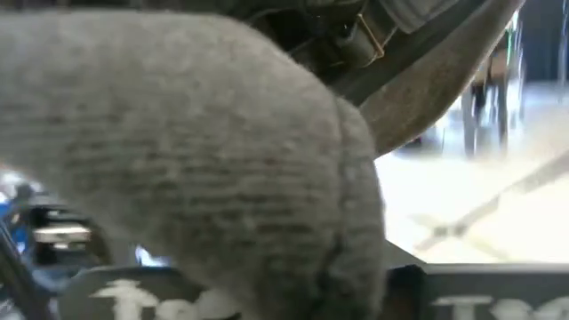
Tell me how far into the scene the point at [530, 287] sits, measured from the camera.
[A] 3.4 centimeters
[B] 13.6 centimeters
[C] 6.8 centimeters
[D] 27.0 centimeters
A

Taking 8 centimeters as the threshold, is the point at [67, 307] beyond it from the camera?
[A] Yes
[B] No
B

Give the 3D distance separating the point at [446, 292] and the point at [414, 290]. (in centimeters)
0.5 centimeters

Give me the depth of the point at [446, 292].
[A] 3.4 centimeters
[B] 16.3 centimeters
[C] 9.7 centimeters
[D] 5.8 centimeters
A

